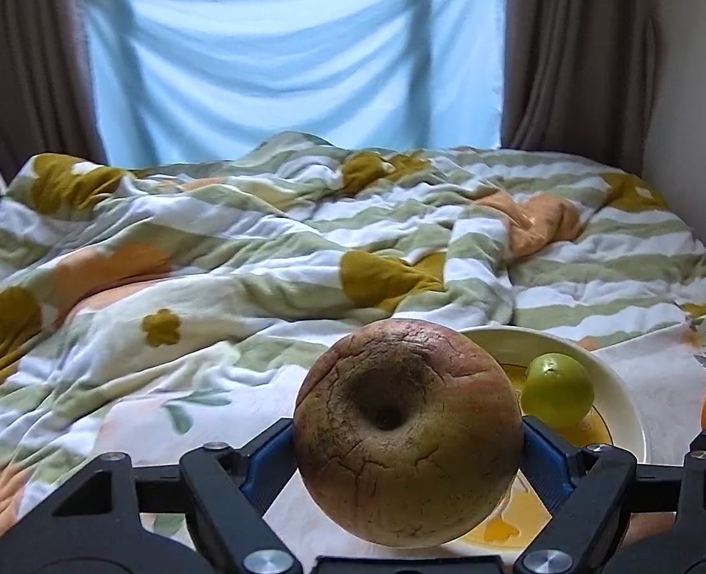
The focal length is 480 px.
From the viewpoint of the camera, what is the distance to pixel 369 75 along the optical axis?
132.0 cm

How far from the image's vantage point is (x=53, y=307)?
0.750m

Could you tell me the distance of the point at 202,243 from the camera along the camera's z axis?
0.845 metres

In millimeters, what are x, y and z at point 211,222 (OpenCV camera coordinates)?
(-265, -122, 856)

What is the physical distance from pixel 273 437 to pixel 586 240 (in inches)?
33.89

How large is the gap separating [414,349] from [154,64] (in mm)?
1477

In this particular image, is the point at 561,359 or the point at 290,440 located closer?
the point at 290,440

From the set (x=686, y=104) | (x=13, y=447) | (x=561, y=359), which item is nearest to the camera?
(x=561, y=359)

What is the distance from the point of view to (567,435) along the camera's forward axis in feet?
0.969

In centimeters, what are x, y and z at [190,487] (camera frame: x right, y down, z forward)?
(-3.2, 3.7, 8.0)

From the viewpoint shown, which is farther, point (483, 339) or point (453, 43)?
point (453, 43)

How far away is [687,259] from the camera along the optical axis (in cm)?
73.2

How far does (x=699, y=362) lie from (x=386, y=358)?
0.378 metres

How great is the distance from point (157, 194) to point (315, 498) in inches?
34.29

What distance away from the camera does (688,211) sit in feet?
3.249

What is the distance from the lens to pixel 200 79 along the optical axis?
4.258 ft

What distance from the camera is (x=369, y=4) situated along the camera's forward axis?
47.00 inches

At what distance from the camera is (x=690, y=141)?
0.938m

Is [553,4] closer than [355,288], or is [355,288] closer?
[355,288]

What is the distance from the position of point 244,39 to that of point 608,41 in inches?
41.20

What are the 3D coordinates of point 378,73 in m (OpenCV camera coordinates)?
(0.063, -0.640, 1.318)

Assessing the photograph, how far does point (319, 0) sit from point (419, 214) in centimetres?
76.7

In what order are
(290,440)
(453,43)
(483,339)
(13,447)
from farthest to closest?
(453,43)
(13,447)
(483,339)
(290,440)
